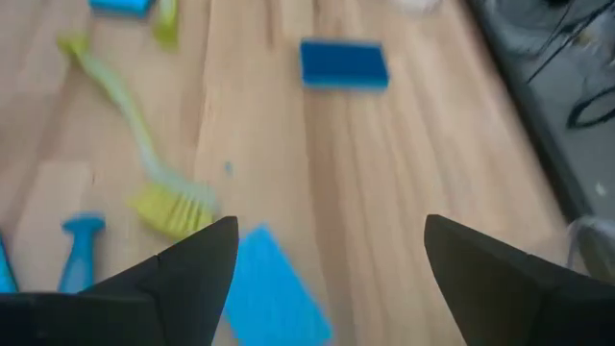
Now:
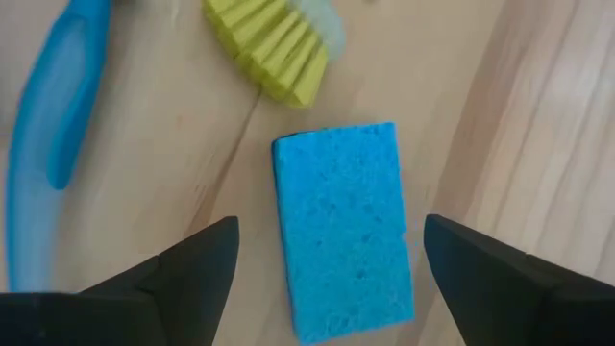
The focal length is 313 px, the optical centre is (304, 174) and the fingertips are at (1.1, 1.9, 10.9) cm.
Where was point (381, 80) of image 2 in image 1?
[253, 205]
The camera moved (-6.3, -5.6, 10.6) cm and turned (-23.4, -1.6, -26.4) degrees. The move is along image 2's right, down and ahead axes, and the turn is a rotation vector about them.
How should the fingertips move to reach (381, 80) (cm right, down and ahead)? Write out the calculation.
Match in image 1: (253, 205)
Lens distortion: small
With the camera's turn undone = (253, 205) rotated by (23.4, 1.6, 26.4) degrees = (281, 53)
Shift in x = 281 − 381 = -100 px
Pixels from centre = 281 − 304 = -23 px
Depth = (focal length × move right − pixels from centre × move ahead) / shift = (313 × (-6.3) − (-23) × 10.6) / (-100) = (-1971.9 − (-243.8)) / (-100) = -1728.1 / (-100) = 17.3 cm
Right of the camera = (x − centre x) × depth / focal length = (381 − 304) × 17.3 / 313 = 4.3 cm
Down from the camera = (y − centre y) × depth / focal length = (80 − 174) × 17.3 / 313 = -5.2 cm
From the fingertips = (right, down, depth) − fingertips = (4.3, -5.2, 17.3) − (1.1, 1.9, 10.9) = (3.2, -7.1, 6.4) cm
Between the fingers? no
